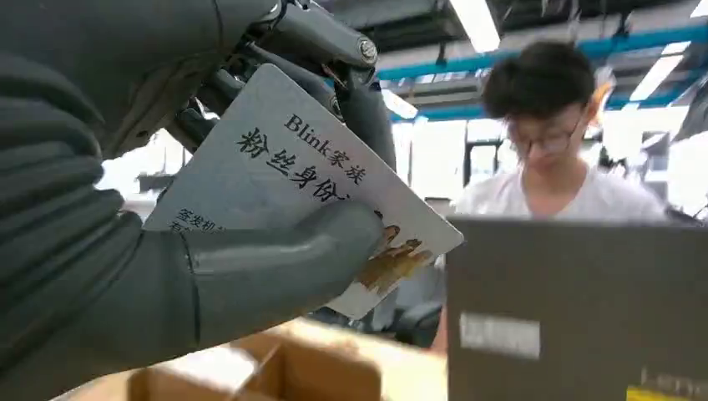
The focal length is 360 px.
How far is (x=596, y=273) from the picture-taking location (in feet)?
0.863

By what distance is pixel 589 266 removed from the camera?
10.41 inches

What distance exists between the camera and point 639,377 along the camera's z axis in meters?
0.253

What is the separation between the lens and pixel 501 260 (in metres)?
0.290

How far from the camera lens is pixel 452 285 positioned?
306 millimetres

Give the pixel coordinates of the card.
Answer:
(285, 192)
